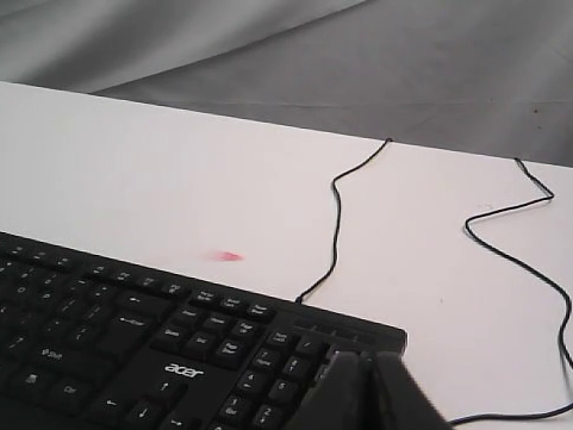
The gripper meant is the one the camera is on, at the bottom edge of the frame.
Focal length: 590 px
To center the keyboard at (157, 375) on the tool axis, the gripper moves 0.113 meters left and 0.103 meters down.
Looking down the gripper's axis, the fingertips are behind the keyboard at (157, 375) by 0.190 meters.
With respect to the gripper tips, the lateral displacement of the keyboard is 0.113 meters left.
